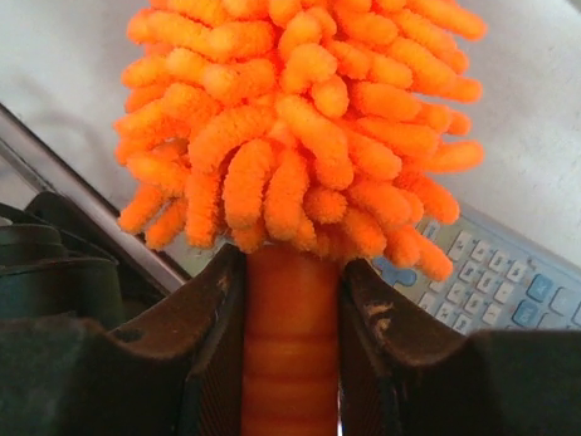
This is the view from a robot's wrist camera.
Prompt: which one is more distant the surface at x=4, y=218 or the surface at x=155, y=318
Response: The surface at x=4, y=218 is more distant.

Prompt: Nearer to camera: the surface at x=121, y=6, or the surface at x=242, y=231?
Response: The surface at x=242, y=231 is closer to the camera.

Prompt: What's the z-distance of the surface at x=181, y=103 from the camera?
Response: Close to 10.3 cm.

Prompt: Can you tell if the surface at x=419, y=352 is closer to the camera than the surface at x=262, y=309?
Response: Yes

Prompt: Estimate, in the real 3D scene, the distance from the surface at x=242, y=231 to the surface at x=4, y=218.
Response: Straight line: 19.3 cm.

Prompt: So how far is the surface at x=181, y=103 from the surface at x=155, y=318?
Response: Approximately 4.4 cm.

